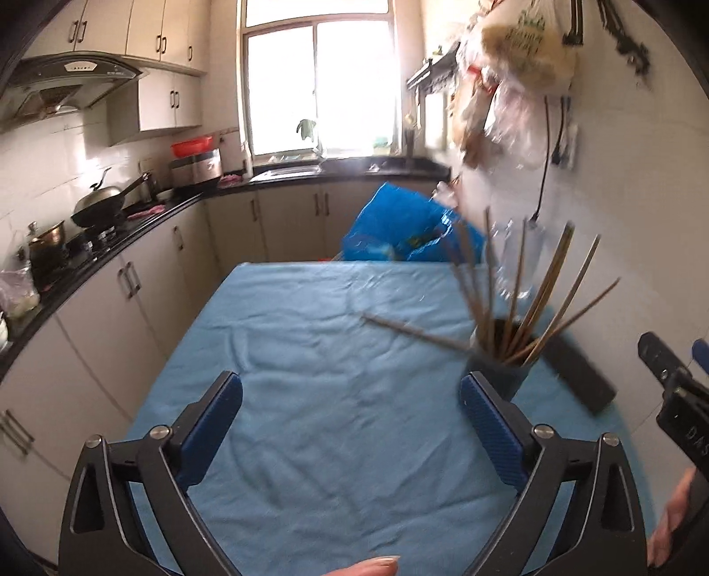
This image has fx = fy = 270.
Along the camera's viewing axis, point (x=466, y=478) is 22.1 centimeters out.
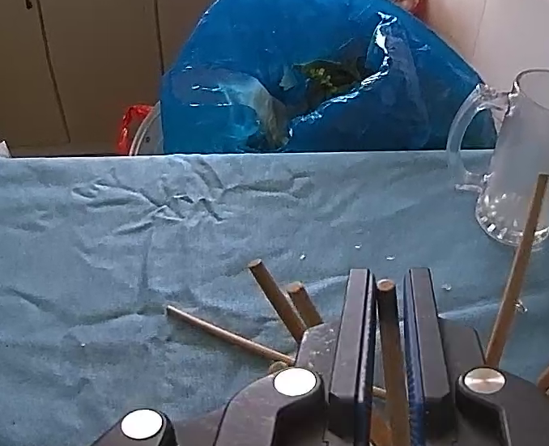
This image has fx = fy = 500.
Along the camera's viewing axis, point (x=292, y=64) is 74.3 centimeters out.
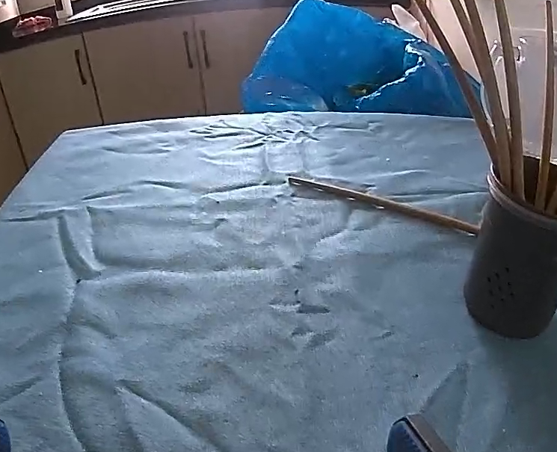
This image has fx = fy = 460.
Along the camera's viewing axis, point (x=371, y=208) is 41.6 centimeters out.
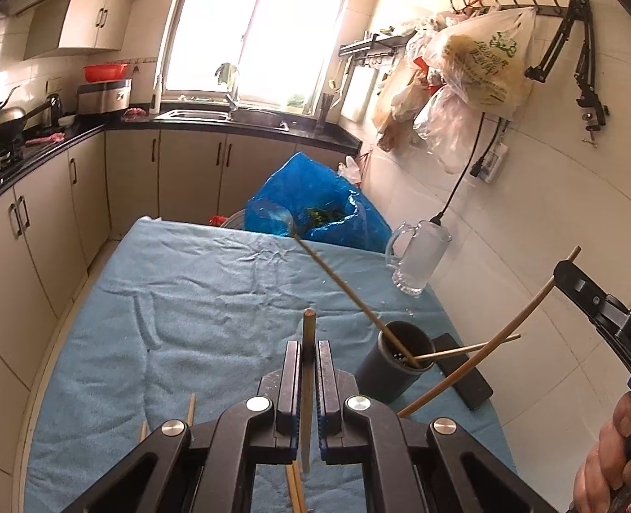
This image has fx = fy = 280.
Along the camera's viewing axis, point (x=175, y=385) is 28.3 centimeters out.
